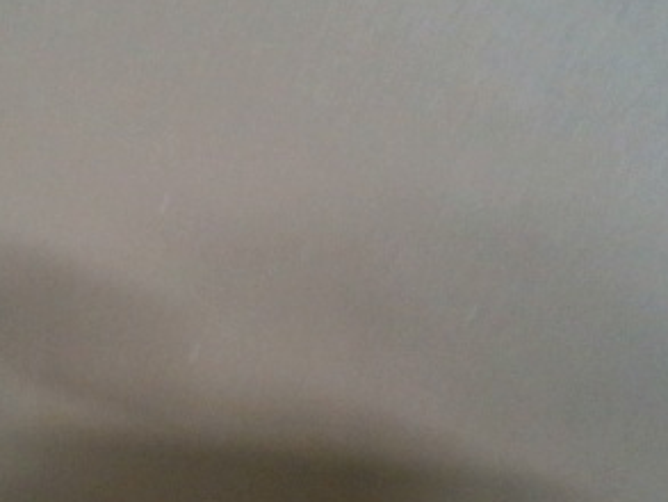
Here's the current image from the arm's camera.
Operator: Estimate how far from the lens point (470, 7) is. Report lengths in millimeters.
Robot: around 236 mm
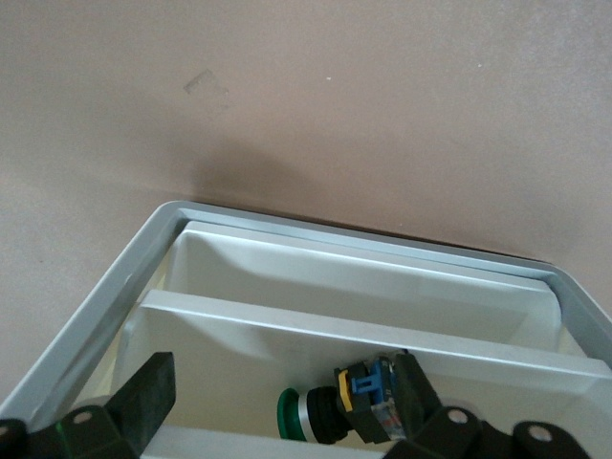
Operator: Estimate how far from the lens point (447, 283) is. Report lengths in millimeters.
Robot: around 252 mm
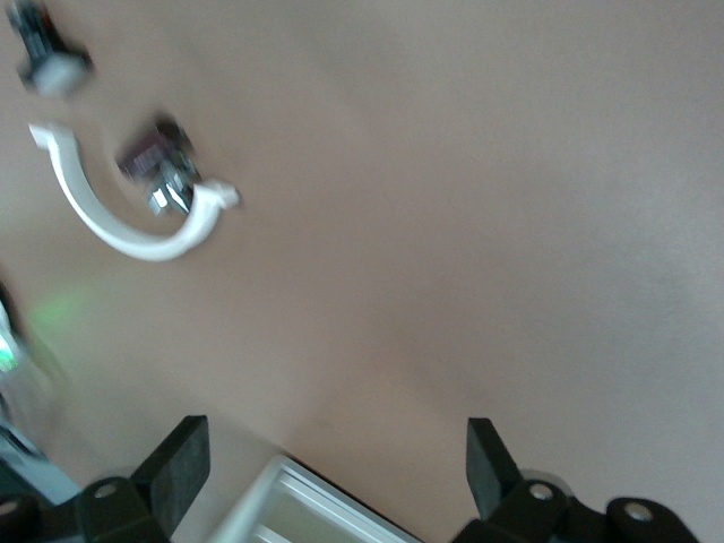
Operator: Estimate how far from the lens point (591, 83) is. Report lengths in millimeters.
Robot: around 284 mm
